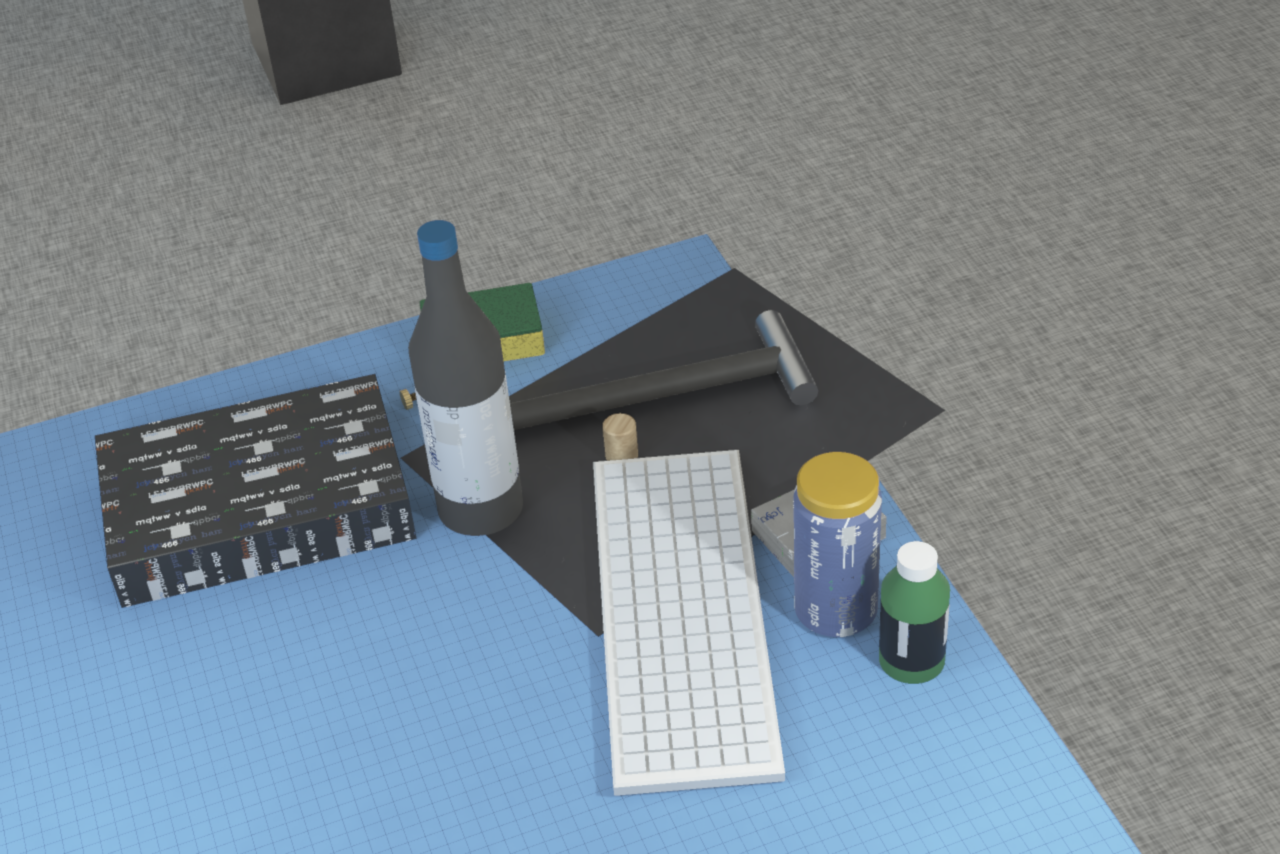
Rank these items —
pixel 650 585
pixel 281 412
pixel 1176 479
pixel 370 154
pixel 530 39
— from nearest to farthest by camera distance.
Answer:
pixel 650 585 → pixel 281 412 → pixel 1176 479 → pixel 370 154 → pixel 530 39

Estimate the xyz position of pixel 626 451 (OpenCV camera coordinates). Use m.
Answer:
(-0.012, 0.022, 1.734)

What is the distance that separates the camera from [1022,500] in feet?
8.783

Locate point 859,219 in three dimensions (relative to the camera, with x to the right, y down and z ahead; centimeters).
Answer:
(35.7, -33.7, 316.8)

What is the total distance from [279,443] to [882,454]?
4.044ft

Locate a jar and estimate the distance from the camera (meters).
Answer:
[837,544], 1.504 meters

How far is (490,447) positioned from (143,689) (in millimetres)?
344

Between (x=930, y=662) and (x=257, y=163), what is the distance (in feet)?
7.088

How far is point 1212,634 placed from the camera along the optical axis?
248.2 cm

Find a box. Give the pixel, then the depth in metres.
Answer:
[250,490], 1.679 metres

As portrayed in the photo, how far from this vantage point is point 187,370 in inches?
117.62

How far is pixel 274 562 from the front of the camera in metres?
1.668

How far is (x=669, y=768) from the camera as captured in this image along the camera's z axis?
1.476 m

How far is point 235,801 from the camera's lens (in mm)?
1499

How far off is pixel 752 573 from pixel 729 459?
0.136 m

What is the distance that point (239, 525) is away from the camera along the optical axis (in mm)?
1648

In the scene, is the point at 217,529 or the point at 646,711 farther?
the point at 217,529

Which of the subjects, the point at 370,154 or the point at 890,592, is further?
the point at 370,154

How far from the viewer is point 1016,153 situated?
10.754ft
